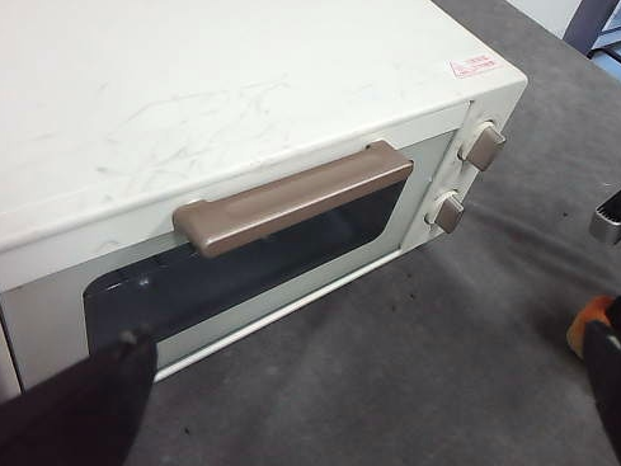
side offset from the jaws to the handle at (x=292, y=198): 4.1 cm to the left.
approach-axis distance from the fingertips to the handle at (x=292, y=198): 16.7 cm.
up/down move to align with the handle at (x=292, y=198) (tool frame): 2.9 cm down.
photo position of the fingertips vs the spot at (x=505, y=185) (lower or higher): Lower.
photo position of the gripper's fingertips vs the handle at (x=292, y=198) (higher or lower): Lower.
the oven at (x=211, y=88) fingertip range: 22.9 cm.
